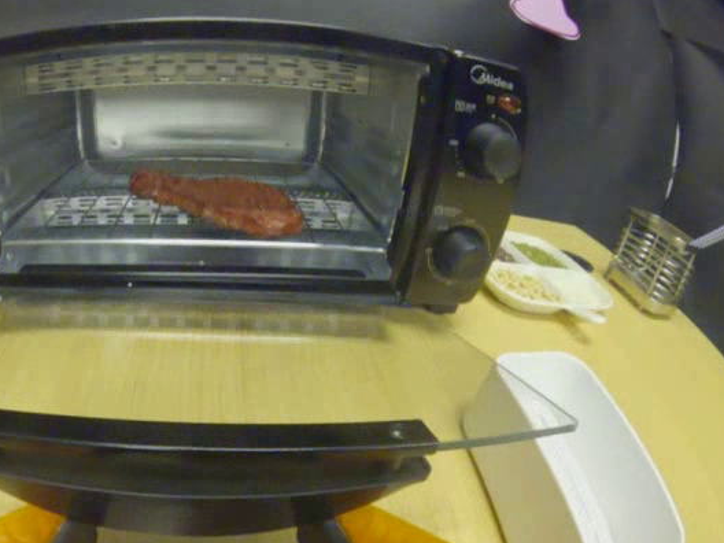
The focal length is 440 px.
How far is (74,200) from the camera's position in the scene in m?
0.278

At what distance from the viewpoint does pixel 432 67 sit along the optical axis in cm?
21.7

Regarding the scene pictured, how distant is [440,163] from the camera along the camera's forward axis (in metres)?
0.240

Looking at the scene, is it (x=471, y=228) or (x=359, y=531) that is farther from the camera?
(x=471, y=228)

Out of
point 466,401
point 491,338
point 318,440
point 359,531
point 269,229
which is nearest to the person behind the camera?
point 318,440

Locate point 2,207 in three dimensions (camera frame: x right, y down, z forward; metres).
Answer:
(-0.207, -0.053, 0.197)

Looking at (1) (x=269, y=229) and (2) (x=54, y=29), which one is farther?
(1) (x=269, y=229)

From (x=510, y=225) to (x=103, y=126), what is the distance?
0.507 meters

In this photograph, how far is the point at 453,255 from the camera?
26.4 centimetres

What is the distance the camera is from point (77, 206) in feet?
0.893

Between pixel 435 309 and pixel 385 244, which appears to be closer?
pixel 385 244

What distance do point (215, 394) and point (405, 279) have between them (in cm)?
13.9

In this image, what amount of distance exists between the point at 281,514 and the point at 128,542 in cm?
8.0

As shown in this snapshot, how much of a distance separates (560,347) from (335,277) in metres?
0.194

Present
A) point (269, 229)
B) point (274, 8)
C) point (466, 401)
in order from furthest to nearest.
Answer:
point (274, 8), point (269, 229), point (466, 401)

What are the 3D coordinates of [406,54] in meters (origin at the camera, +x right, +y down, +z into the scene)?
(0.036, -0.133, 0.212)

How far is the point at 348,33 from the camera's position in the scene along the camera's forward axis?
0.199 meters

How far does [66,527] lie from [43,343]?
155 mm

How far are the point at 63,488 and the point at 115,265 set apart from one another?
18.9 cm

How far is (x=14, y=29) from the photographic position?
0.362m

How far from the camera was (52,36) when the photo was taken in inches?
5.90

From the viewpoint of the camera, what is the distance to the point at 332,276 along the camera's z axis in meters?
0.268

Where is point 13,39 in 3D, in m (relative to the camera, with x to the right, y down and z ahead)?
(-0.155, -0.148, 0.141)
